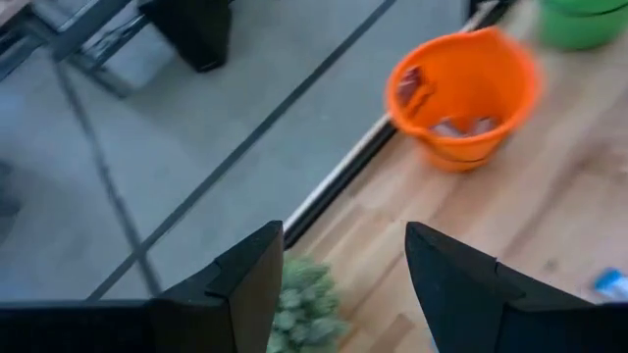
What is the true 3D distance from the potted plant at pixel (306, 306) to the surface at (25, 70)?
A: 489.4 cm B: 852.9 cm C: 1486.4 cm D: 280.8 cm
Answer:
A
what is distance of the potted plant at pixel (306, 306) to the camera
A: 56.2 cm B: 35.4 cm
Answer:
B
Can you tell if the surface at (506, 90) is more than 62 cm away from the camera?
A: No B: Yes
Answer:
A
